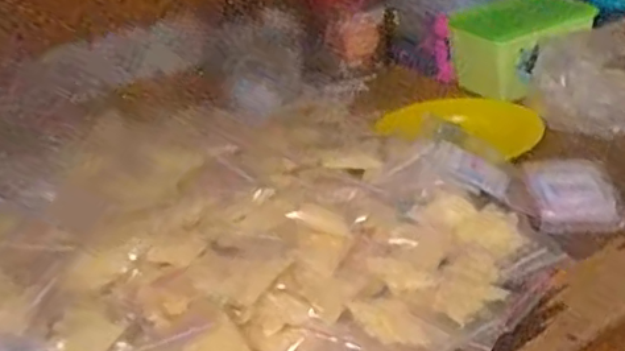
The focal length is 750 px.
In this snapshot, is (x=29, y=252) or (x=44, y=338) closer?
(x=44, y=338)

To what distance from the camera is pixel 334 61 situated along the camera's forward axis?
1.173m

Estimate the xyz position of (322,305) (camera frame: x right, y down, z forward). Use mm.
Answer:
(9, 105, 613)

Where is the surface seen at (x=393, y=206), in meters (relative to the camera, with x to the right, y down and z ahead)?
(0.078, 0.030, 0.713)

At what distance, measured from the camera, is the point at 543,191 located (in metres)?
0.770

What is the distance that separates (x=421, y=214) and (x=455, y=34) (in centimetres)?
44.3

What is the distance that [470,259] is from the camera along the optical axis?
68.9 centimetres

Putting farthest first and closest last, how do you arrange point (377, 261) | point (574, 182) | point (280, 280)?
point (574, 182) > point (377, 261) > point (280, 280)

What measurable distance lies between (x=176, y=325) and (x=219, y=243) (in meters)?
0.091

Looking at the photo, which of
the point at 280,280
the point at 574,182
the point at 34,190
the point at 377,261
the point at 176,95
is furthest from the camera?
the point at 176,95

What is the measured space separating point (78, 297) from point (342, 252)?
0.218m

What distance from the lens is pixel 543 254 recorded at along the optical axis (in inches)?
27.47

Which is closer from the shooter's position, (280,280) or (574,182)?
(280,280)

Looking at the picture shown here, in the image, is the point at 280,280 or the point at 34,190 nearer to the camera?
the point at 280,280

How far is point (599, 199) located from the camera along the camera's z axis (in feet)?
2.413

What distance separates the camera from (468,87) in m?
1.109

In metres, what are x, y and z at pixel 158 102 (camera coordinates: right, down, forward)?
(-0.216, -0.106, 1.112)

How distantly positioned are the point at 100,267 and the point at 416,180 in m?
0.295

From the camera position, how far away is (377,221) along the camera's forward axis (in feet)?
2.292

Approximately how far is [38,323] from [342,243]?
9.86 inches

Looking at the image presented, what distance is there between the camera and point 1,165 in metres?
0.916

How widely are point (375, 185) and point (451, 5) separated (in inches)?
22.81

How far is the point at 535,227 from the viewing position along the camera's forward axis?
28.91 inches
